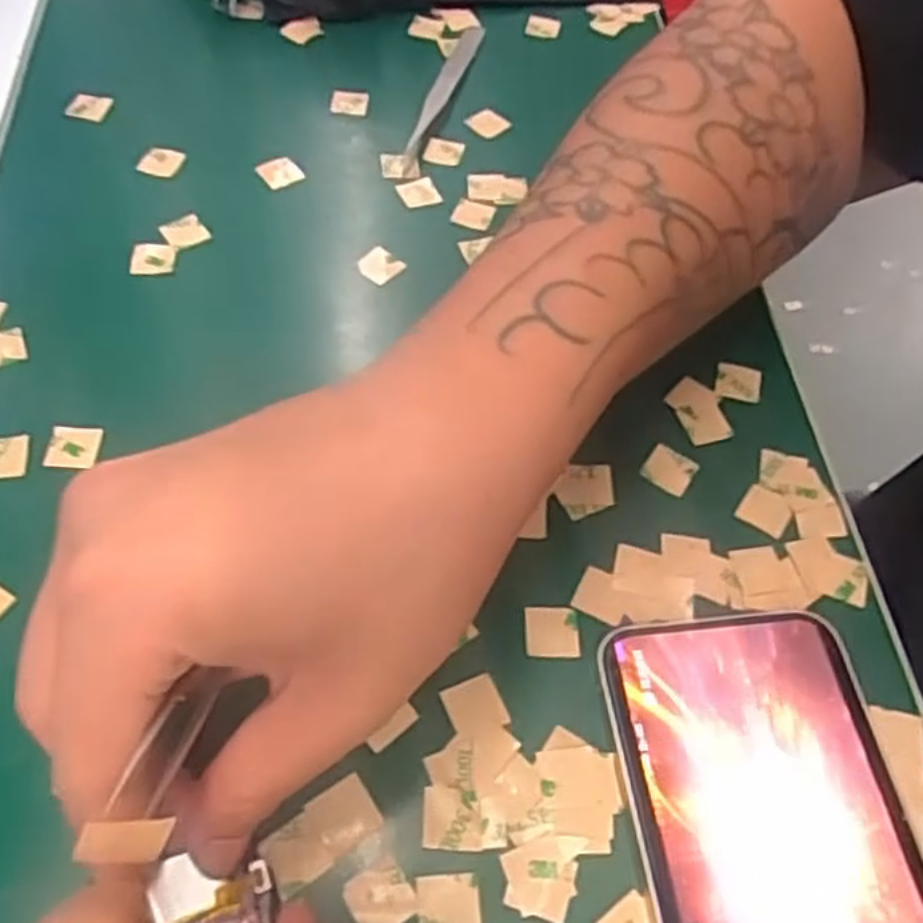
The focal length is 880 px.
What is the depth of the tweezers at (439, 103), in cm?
40.2
